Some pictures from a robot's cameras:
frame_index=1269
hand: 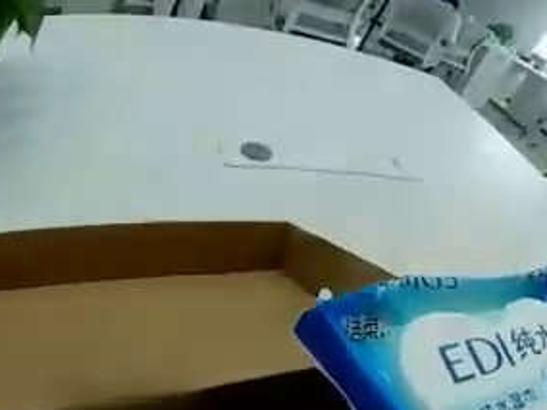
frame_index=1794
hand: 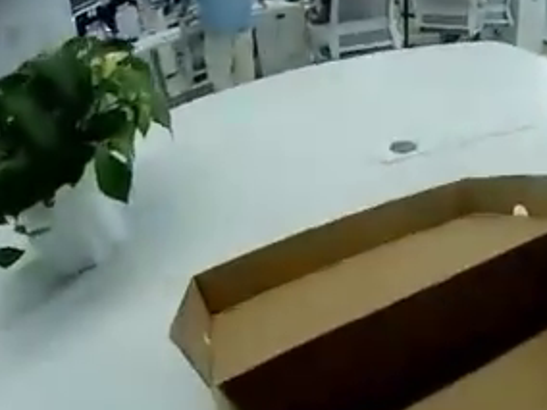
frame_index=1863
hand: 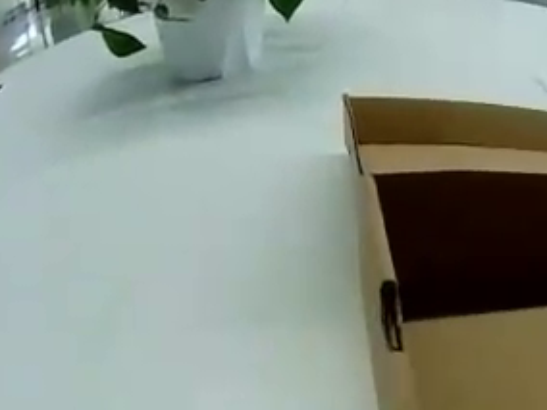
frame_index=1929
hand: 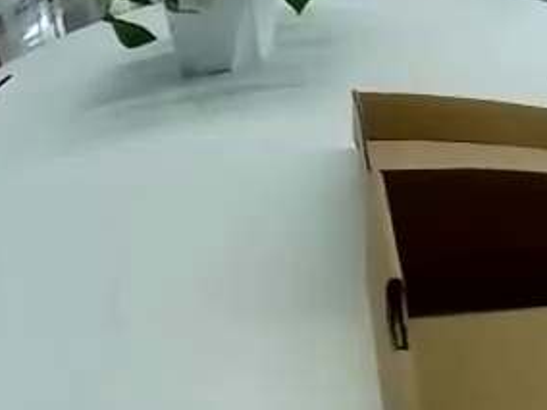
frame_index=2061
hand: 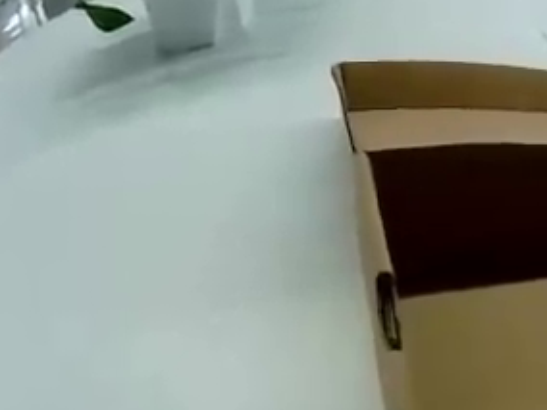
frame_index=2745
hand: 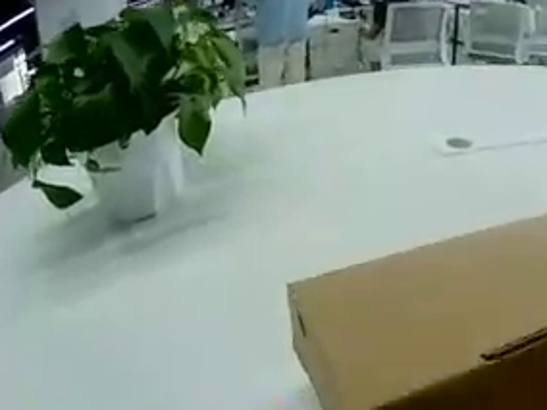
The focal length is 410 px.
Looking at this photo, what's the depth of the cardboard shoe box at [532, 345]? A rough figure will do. 3 inches.
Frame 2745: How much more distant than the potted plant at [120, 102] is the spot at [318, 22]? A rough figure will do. The spot at [318, 22] is farther by 99 inches.
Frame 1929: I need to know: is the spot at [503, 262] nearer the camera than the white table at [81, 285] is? yes
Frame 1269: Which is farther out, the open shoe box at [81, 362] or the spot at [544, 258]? It's the spot at [544, 258].
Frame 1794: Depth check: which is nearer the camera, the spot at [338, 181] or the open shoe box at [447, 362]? The open shoe box at [447, 362] is in front.
